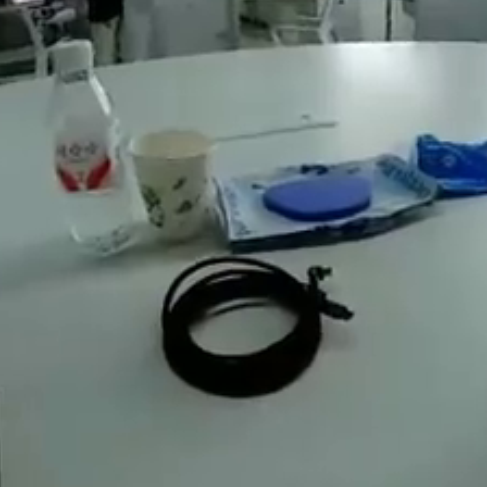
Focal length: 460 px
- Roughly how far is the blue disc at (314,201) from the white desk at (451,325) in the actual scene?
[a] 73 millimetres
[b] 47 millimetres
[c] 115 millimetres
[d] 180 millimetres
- [d] 180 millimetres
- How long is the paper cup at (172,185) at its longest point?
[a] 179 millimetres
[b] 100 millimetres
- [b] 100 millimetres
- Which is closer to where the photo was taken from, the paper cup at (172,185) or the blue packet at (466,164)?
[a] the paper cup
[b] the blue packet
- [a] the paper cup
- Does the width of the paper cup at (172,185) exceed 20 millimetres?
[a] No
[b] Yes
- [b] Yes
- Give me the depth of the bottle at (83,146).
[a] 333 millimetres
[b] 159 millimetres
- [a] 333 millimetres
